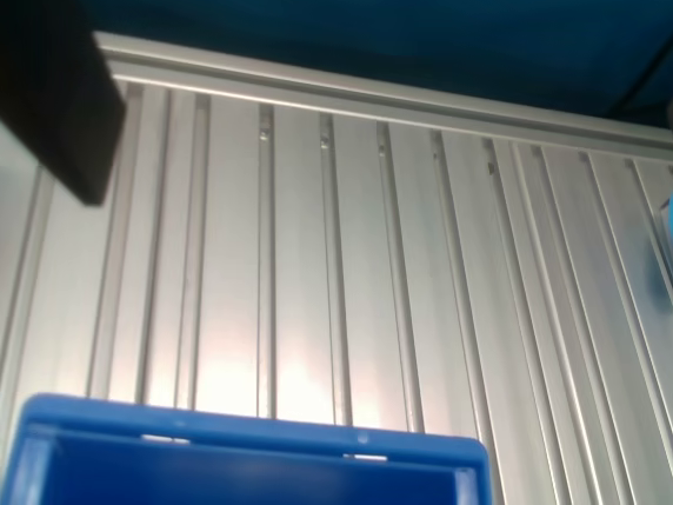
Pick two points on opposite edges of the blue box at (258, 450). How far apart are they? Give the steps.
Physical size: about 14.8 cm
Edge pixels: (13, 450), (484, 450)
Size in pixels = 484 - 13 = 471 px
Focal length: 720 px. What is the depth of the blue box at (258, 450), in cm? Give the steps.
Distance from the camera = focal length * physical size / size in pixels = 720 * 14.8 / 471 = 22.6 cm
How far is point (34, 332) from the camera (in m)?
0.346
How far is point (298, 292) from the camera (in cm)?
40.2
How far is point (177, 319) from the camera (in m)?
0.371
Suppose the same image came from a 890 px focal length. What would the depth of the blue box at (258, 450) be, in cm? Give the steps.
Distance from the camera = focal length * physical size / size in pixels = 890 * 14.8 / 471 = 28.0 cm
